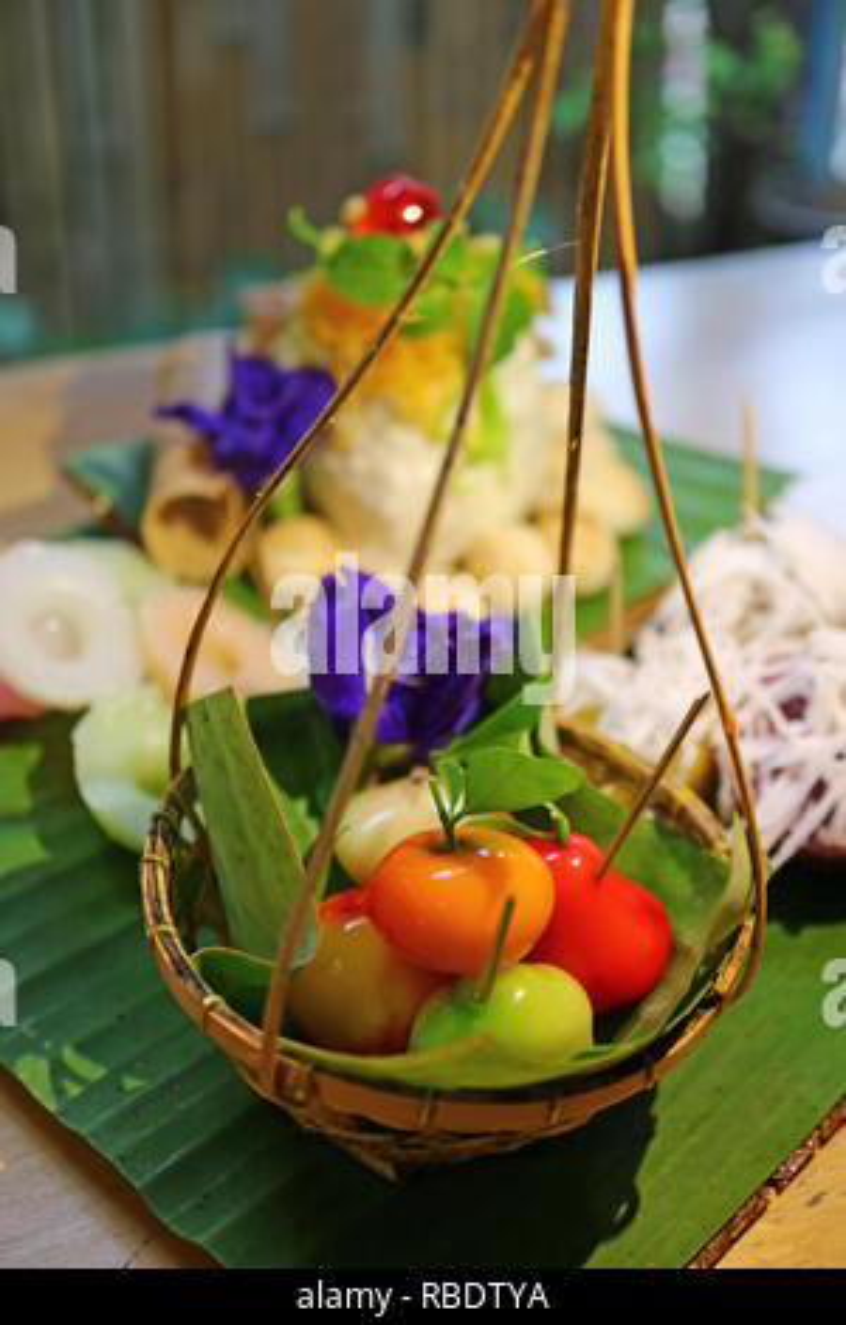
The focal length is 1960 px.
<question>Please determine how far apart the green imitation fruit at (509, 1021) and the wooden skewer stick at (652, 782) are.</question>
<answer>52 mm</answer>
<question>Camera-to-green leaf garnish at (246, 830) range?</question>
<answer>328 mm or so.</answer>
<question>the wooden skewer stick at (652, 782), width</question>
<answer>It's about 2 mm across.</answer>
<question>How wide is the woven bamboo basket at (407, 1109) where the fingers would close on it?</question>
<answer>It's about 82 mm across.</answer>
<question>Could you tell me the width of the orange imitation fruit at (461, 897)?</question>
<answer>30 mm wide.</answer>
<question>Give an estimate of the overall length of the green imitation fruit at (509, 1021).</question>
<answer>Looks like 28 mm.</answer>
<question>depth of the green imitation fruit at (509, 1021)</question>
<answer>304 mm or so.</answer>
